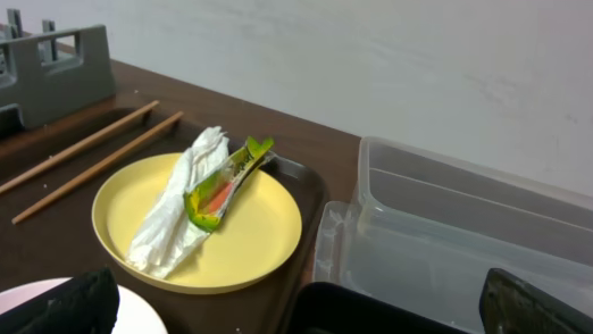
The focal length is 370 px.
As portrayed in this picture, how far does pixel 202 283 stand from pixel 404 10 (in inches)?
17.62

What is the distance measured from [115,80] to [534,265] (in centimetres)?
59.7

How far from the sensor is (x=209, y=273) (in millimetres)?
298

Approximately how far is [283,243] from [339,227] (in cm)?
7.2

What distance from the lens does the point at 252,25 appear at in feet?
1.88

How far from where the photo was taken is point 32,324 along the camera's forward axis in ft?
0.22

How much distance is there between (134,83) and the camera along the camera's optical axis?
590 millimetres

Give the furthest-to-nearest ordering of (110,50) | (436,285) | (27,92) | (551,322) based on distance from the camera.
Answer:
1. (110,50)
2. (27,92)
3. (436,285)
4. (551,322)

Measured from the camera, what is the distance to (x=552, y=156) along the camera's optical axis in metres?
0.56

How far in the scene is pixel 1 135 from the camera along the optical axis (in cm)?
38.7

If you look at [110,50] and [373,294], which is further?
[110,50]

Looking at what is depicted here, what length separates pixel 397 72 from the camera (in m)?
0.56

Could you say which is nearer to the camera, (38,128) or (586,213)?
(586,213)

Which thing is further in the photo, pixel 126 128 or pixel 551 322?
pixel 126 128

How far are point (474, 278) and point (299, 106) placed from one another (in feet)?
1.31

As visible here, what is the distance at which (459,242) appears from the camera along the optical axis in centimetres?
26.8

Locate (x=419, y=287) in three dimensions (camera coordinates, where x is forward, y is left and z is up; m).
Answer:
(0.299, -0.100, -0.098)

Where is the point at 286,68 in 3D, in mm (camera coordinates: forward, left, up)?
(592, 15, 158)

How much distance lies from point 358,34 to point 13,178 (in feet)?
1.51

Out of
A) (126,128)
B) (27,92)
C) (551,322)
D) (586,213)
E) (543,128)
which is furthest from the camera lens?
(543,128)

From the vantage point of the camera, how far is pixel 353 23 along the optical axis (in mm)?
540

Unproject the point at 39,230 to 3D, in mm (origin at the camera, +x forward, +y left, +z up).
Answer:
(296, 209, -51)

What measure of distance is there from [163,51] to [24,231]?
1.375 ft
